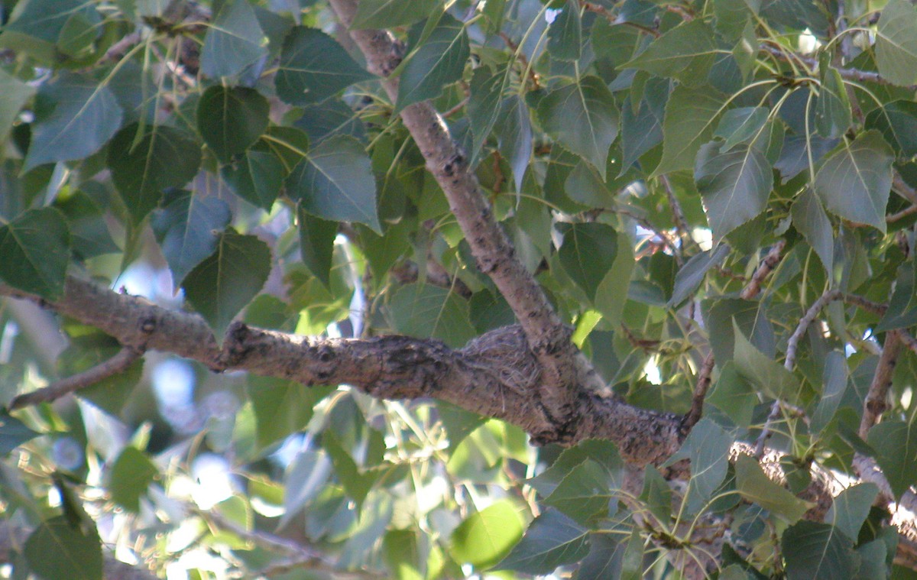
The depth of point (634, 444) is 0.938 meters.
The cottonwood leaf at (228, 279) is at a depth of 0.819 meters.
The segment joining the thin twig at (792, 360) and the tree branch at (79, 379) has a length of 0.465 meters.
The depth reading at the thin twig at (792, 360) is 0.845 meters.
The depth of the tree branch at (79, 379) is 0.904 meters.
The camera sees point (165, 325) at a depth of 0.850 meters.
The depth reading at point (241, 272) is 0.824 meters.
